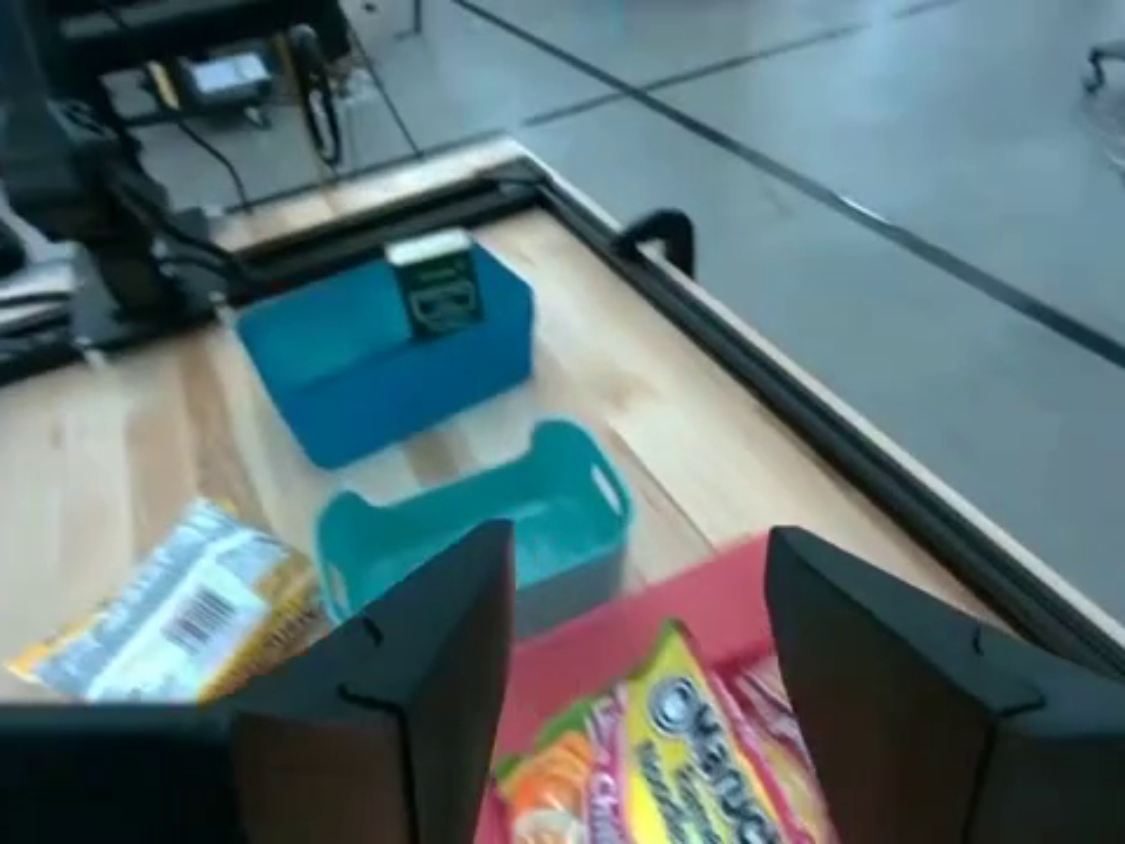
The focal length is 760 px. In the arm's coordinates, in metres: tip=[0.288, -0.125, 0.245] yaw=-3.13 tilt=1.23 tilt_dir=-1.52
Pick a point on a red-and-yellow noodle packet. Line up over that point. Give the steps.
Red-and-yellow noodle packet: at (652, 765)
Going straight down, the gripper lands: below the image
Gap right in the image ≈ 0.000 m
Gap up in the image ≈ 0.060 m
Image right, in the arm's axes = (cos(yaw), sin(yaw)) = (cos(-3.13), sin(-3.13)) = (-1.000, -0.012)
Image up, in the arm's axes = (-sin(yaw), cos(yaw)) = (0.012, -1.000)
Move = gap right · image right + gap up · image up = 0.000 · (-1.000, -0.012) + 0.060 · (0.012, -1.000) = (0.001, -0.060) m
Goal = tip + move = (0.288, -0.125) + (0.001, -0.060) = (0.289, -0.185) m
Distance to move = √(0.001² + (-0.060)²) = 0.060 m
Lined up before moving (within 0.02 m)? 0.060 ≥ 0.02, so no
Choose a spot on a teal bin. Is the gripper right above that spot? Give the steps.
Teal bin: at (558, 491)
Going straight down, the gripper lands: below the image
Gap right in the image ≈ -0.043 m
Gap up in the image ≈ 0.250 m
Image right, in the arm's axes = (cos(yaw), sin(yaw)) = (cos(-3.13), sin(-3.13)) = (-1.000, -0.012)
Image up, in the arm's axes = (-sin(yaw), cos(yaw)) = (0.012, -1.000)
Move = gap right · image right + gap up · image up = -0.043 · (-1.000, -0.012) + 0.250 · (0.012, -1.000) = (0.046, -0.249) m
Goal = tip + move = (0.288, -0.125) + (0.046, -0.249) = (0.334, -0.374) m
Distance to move = √(0.046² + (-0.249)²) = 0.253 m
Lined up (within 0.02 m)? 0.253 ≥ 0.02, so no
